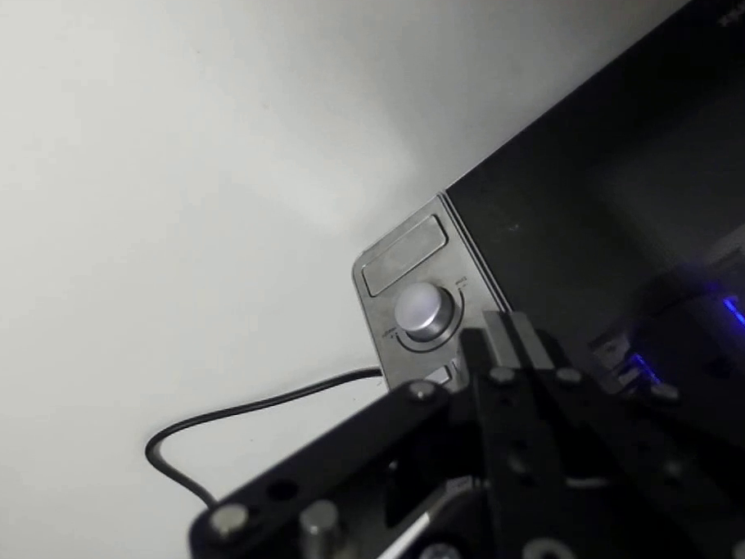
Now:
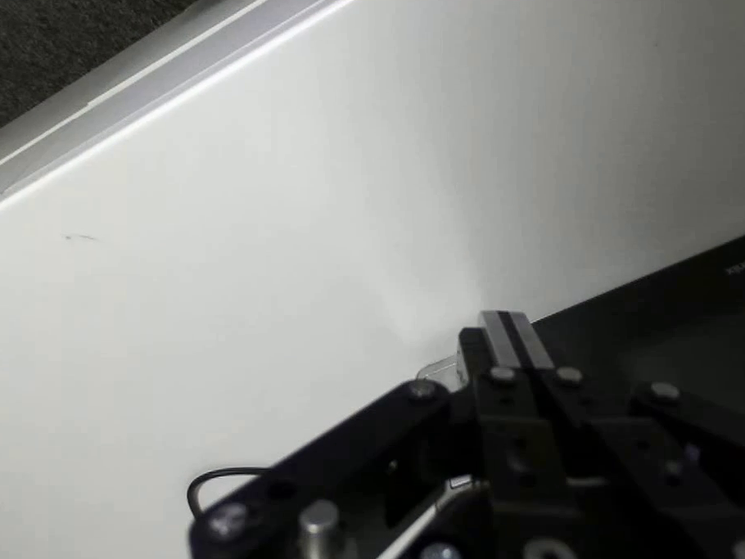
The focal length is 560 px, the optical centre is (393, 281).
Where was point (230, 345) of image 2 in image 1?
[111, 292]
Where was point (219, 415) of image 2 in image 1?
[142, 371]
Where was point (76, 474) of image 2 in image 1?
[12, 472]
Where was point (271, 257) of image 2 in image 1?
[103, 167]
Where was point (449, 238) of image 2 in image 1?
[336, 76]
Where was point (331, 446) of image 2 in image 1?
on the gripper
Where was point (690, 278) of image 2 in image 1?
[671, 47]
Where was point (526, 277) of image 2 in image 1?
[455, 104]
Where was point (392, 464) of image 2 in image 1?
on the gripper
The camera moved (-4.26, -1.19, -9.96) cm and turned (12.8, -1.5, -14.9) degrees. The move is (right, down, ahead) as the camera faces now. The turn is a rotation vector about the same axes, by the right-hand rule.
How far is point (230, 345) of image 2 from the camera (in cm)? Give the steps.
In image 1: (111, 292)
Lens distortion: small
Without the rotation = (111, 292) rotated by (-12.8, 1.5, 14.9) degrees = (115, 345)
Parallax in x = 115 - 230 = -115 px
Pixels from centre = 115 - 393 = -278 px
Depth = (focal length · move right - pixels from centre · move ahead) / parallax = (560 · (-4.26) - (-278) · (-9.96)) / (-115) = (-2385.6 - 2768.88) / (-115) = -5154.48 / (-115) = 44.8 cm
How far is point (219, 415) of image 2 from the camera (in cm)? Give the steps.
In image 1: (142, 371)
Lens distortion: small
Without the rotation = (142, 371) rotated by (-12.8, 1.5, 14.9) degrees = (116, 432)
Parallax in x = 116 - 219 = -103 px
Pixels from centre = 116 - 393 = -277 px
Depth = (focal length · move right - pixels from centre · move ahead) / parallax = (560 · (-4.26) - (-277) · (-9.96)) / (-103) = (-2385.6 - 2758.92) / (-103) = -5144.52 / (-103) = 49.9 cm
